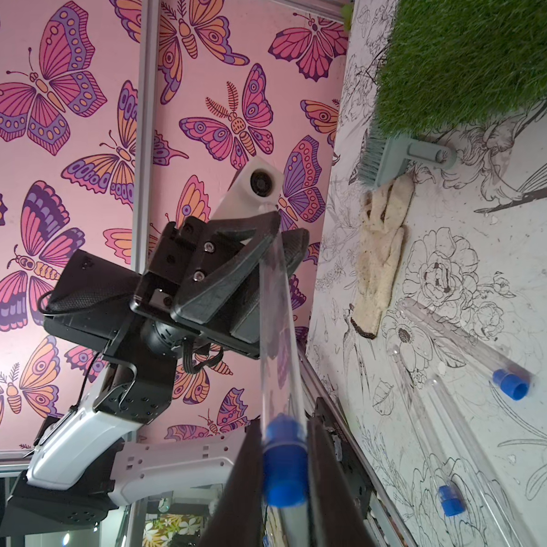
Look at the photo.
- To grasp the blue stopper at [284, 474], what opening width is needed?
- 1.1 cm.
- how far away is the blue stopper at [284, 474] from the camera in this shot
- 7.6 cm.
